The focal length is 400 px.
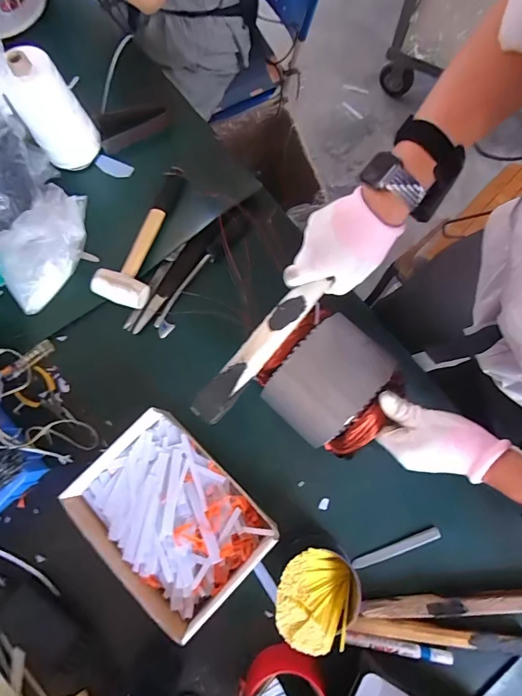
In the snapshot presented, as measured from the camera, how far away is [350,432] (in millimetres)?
472

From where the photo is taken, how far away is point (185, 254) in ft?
2.179

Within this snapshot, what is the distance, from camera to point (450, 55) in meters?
1.583

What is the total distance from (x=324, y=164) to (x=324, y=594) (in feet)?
5.046

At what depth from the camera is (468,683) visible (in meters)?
0.526

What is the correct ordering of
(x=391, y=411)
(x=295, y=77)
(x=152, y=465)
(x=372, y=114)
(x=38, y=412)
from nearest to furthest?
(x=391, y=411) < (x=152, y=465) < (x=38, y=412) < (x=295, y=77) < (x=372, y=114)

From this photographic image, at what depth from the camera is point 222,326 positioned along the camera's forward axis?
24.96 inches

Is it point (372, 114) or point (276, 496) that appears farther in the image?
point (372, 114)

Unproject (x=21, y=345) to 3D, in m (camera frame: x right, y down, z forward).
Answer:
(-0.391, -0.004, 0.648)

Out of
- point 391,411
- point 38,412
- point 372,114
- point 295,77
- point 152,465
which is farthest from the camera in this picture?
point 372,114

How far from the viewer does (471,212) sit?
3.113 ft

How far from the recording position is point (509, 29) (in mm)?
326

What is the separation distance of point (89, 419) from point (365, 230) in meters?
0.488

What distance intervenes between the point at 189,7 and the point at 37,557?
3.754 ft

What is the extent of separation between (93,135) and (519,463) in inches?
31.31

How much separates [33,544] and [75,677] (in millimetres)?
185

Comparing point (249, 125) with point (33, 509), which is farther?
point (249, 125)

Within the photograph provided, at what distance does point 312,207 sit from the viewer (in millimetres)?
1043

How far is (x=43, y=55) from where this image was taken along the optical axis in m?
0.584

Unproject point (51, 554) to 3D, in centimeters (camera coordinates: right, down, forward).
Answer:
(-31.1, 30.6, 58.8)

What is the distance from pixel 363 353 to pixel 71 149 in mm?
608

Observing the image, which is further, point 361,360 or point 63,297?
point 63,297

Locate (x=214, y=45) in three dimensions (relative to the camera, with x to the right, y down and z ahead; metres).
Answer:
(-0.117, -0.761, 1.001)
